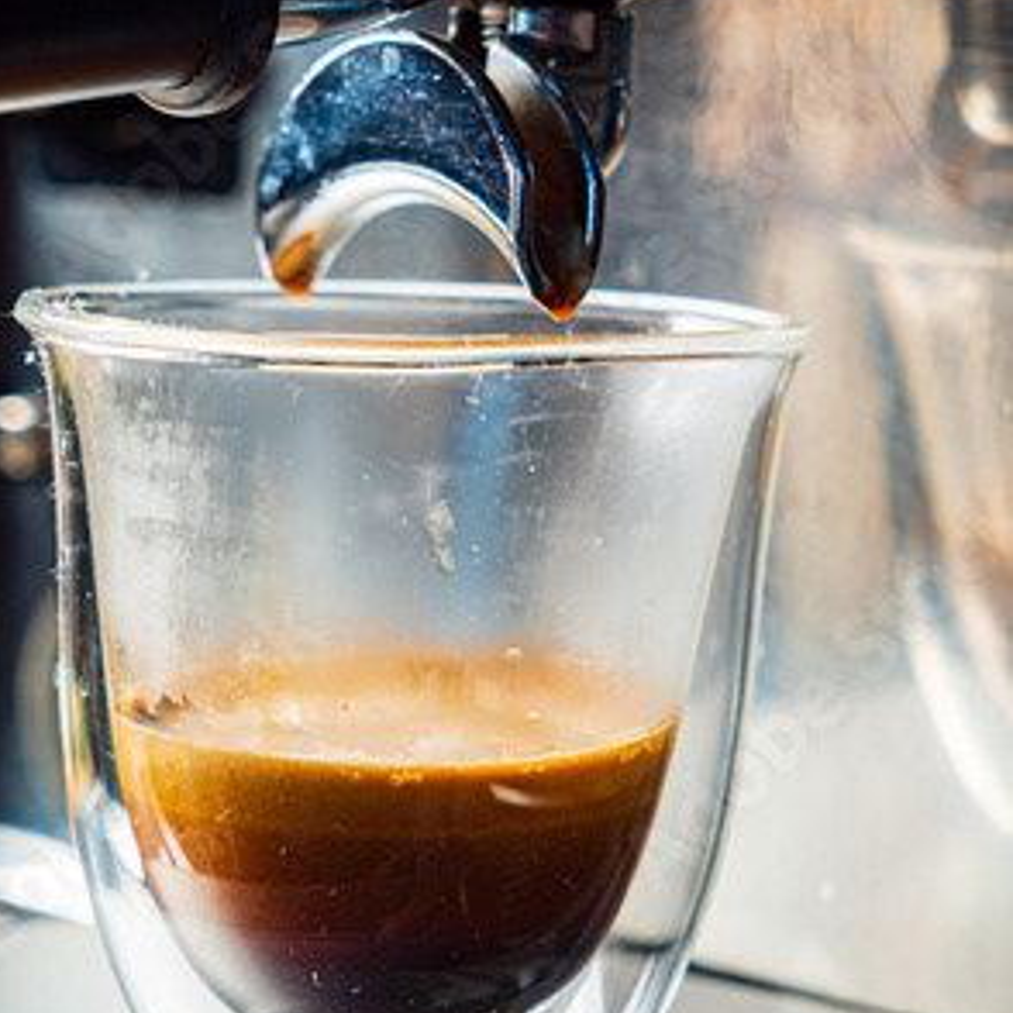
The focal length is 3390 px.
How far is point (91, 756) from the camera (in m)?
0.290
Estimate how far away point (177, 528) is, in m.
0.268
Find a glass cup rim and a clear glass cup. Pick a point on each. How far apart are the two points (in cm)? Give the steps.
Glass cup rim: pixel (394, 349), depth ≈ 27.0 cm
Clear glass cup: pixel (404, 683), depth ≈ 27.1 cm
Difference in the image plane ≈ 2.7 cm
Depth difference = 27.1 - 27.0 = 0.1 cm
Distance = √(difference in the image plane² + depth difference²) = √(2.7² + 0.1²) = 2.7 cm
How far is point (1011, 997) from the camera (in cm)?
30.1
